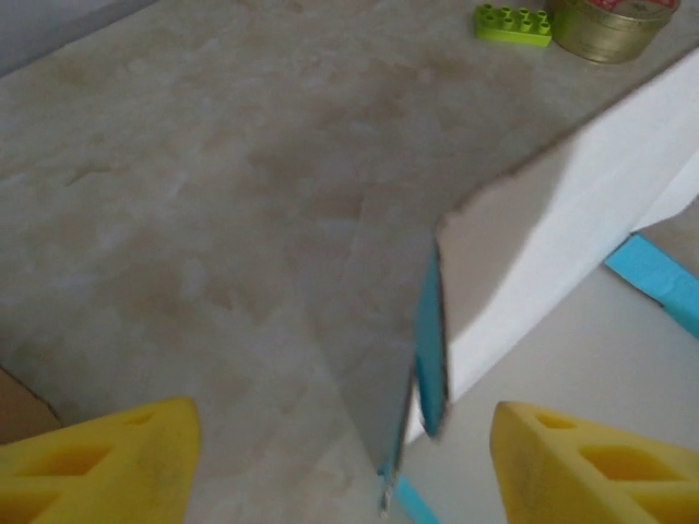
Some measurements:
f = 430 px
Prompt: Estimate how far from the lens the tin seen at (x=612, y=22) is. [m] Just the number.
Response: 0.342

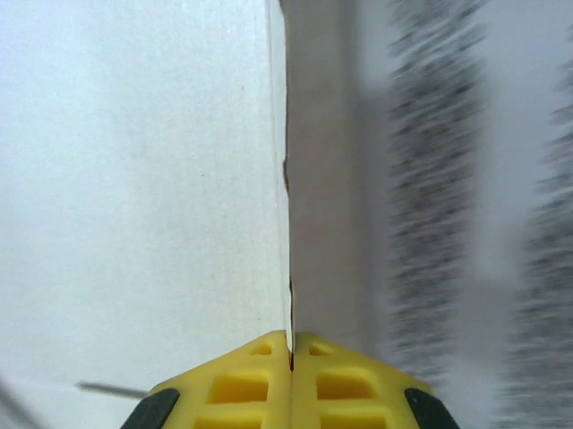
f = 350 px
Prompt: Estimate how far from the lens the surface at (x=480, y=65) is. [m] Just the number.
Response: 0.287

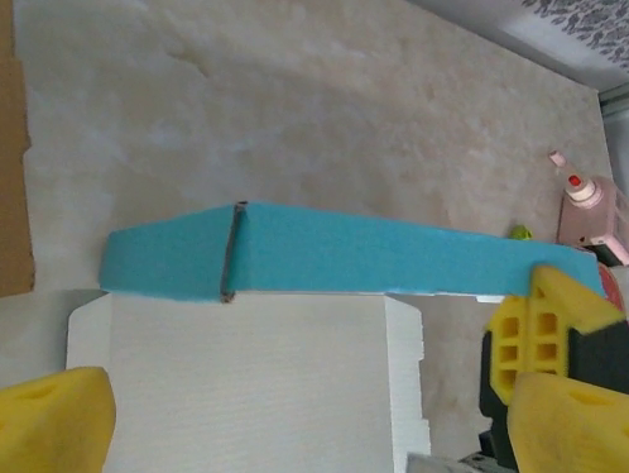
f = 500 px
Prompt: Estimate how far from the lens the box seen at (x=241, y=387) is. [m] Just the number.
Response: 0.281

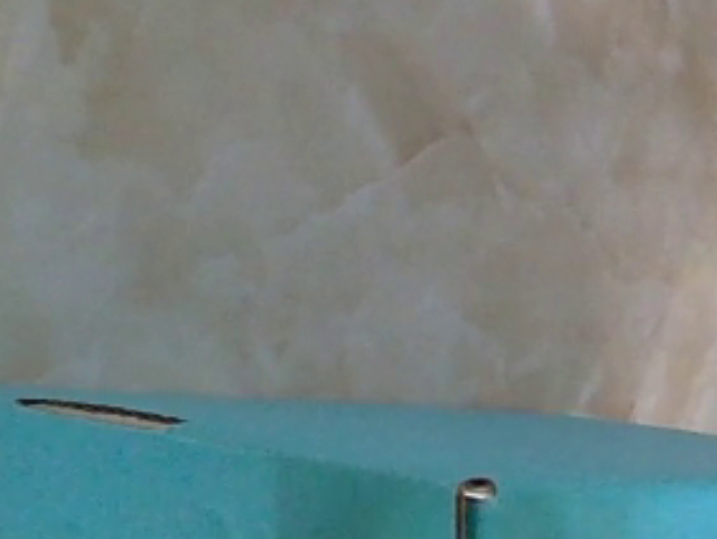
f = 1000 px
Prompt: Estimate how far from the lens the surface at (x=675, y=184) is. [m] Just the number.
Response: 0.365

